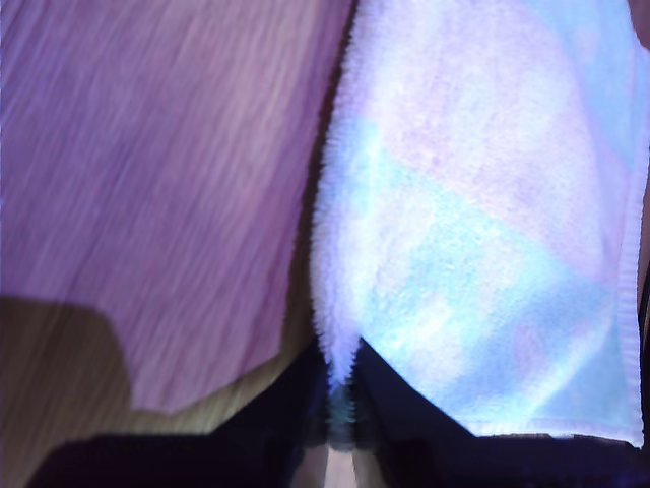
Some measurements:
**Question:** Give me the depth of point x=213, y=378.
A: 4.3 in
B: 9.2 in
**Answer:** A

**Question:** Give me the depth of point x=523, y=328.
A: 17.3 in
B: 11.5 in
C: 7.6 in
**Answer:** C

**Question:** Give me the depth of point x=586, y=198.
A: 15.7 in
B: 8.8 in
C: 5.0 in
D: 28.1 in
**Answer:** B

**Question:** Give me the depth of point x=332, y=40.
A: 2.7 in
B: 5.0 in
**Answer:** B

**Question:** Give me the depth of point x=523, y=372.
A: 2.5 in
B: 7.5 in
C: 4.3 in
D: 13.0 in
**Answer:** B

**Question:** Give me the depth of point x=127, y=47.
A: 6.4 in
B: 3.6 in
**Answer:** B

